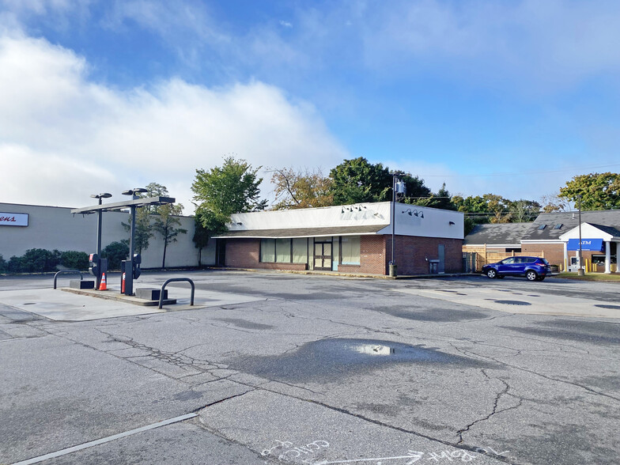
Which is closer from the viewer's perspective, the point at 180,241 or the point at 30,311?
the point at 30,311

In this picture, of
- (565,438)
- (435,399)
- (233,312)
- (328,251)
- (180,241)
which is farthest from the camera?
(180,241)

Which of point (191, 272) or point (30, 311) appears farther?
point (191, 272)

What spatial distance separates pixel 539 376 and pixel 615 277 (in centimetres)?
3219

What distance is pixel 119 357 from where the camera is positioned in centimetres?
744

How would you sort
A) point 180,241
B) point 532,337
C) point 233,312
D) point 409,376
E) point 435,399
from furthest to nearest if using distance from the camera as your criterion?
point 180,241 → point 233,312 → point 532,337 → point 409,376 → point 435,399

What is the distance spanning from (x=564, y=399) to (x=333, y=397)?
2795 millimetres

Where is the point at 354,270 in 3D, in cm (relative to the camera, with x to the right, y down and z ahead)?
(320, 269, 3212)

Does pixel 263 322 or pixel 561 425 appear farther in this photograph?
pixel 263 322

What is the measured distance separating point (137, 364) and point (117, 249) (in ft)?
103

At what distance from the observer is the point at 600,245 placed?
3972cm

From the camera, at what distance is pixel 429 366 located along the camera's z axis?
6930 mm

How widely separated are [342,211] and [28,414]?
1150 inches

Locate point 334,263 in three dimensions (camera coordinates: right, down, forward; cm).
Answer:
(187, 235, 3372)

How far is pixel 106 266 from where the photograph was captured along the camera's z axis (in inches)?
696

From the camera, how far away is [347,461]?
3.79m

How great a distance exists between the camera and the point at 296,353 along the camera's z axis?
7.71 metres

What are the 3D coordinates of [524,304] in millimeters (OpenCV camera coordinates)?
(7195, 2398, 15016)

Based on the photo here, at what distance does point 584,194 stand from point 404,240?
44.2 metres

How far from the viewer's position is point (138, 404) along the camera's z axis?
17.1ft

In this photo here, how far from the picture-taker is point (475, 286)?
883 inches

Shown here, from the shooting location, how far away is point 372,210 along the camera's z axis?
31438mm

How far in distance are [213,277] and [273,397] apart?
22355 mm
